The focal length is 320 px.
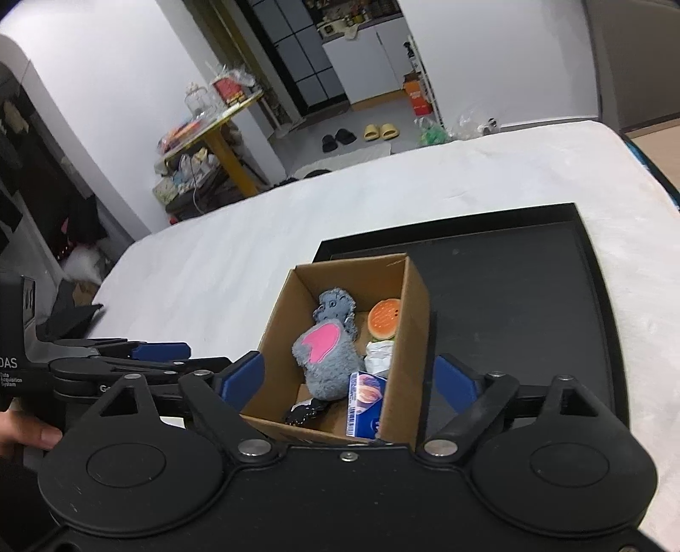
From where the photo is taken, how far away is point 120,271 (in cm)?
108.5

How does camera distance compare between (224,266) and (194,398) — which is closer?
(194,398)

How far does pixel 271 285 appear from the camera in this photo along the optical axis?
57.3 cm

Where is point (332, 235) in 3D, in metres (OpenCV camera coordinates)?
(-0.032, -0.087, 0.600)

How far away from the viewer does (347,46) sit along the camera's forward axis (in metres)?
2.07

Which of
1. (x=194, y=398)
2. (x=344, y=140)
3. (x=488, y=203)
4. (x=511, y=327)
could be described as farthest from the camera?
(x=344, y=140)

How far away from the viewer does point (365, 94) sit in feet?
7.91

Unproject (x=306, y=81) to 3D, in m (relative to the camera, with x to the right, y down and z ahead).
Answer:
(-0.438, -2.054, 2.789)

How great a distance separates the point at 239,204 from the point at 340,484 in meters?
0.98

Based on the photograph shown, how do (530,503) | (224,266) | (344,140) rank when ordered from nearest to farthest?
(530,503) → (224,266) → (344,140)

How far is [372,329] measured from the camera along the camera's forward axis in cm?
36.3

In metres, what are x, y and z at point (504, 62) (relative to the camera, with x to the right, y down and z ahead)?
(0.725, -1.022, 1.090)

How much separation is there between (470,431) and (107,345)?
0.26 m

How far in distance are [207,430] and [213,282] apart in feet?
2.19

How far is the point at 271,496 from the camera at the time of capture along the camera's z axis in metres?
0.04

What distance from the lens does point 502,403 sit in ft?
0.24

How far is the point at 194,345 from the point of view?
1.799ft

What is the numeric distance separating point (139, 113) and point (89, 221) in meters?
0.86

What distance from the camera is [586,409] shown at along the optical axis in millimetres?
65

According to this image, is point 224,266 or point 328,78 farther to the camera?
point 328,78

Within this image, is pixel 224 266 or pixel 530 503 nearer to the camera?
pixel 530 503

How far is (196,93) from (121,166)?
1.937 ft

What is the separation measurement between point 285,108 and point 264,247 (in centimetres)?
293.2
